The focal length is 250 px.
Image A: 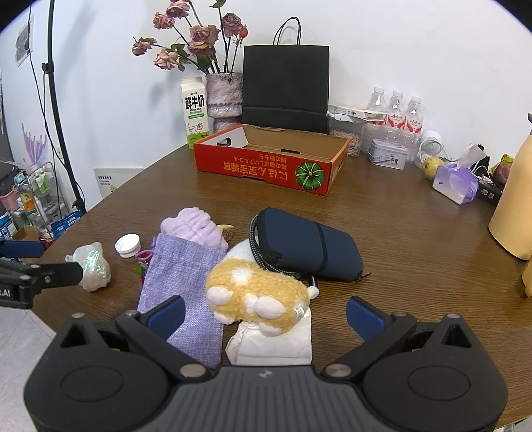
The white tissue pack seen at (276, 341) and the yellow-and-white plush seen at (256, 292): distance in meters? Around 0.054 m, point to point.
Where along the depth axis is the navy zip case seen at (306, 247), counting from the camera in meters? Somewhere near 0.253 m.
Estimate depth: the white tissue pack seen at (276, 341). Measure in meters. About 0.219 m from the camera.
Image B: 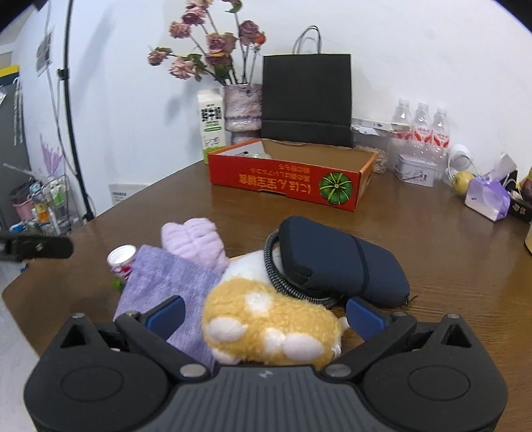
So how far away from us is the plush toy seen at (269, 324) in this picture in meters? Close to 0.144 m.
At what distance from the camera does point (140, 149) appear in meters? Maybe 0.979 m.
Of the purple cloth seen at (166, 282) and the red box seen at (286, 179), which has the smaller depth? The purple cloth is closer.
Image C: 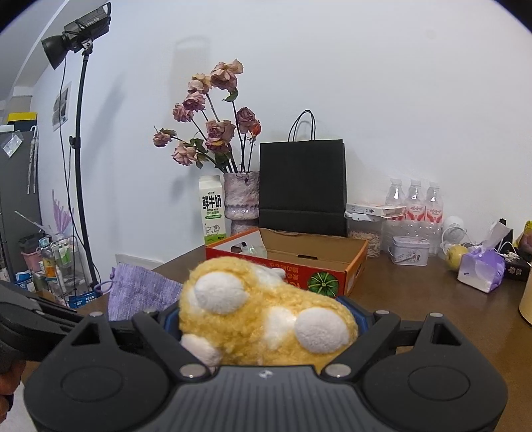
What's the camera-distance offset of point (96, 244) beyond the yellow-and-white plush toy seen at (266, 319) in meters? Approximately 1.241 m.
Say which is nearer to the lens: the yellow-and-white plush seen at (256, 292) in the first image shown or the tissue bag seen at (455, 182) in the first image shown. The yellow-and-white plush is closest.
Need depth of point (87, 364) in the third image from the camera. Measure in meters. Estimated at 0.047 m.
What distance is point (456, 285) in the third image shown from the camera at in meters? Approximately 0.437 m.
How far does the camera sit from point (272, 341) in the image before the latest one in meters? It's 0.135 m away.
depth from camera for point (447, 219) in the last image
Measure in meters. Depth: 0.589 m.
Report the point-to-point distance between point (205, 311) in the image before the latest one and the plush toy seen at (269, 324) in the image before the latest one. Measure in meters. They're about 0.046 m apart.
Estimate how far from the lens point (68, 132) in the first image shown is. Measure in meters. Depth: 1.003 m.
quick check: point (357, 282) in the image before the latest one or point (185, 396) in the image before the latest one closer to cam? The nearer one is point (185, 396) in the image before the latest one.
